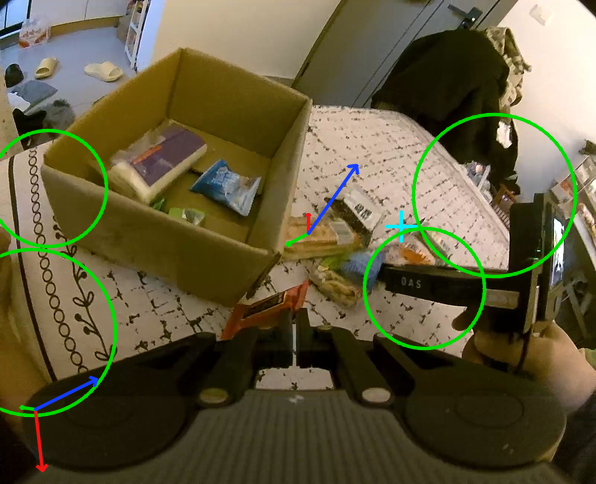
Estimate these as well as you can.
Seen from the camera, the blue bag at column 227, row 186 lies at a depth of 24.1cm.
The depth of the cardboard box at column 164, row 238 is 14.2cm.
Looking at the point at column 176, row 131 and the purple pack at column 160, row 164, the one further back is the point at column 176, row 131.
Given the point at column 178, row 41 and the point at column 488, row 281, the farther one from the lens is the point at column 178, row 41.
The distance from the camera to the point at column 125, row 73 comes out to 97.4cm.
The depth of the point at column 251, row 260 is 14.6cm.
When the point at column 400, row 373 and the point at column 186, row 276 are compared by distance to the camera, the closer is the point at column 400, row 373.
